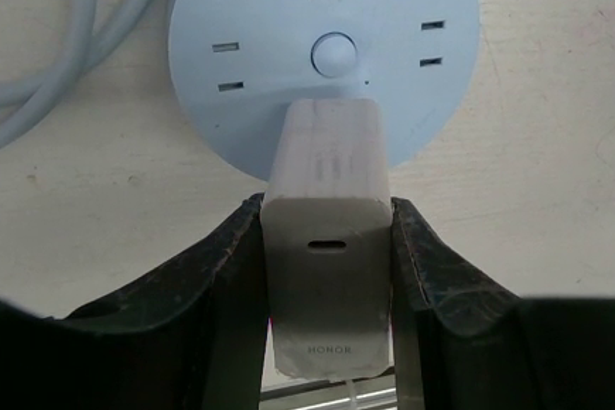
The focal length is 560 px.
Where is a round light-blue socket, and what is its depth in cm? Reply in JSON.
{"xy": [324, 16], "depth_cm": 16.9}
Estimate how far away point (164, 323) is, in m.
0.066
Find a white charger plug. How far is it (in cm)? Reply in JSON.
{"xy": [324, 178], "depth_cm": 12.6}
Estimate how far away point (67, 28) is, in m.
0.173
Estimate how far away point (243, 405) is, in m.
0.108
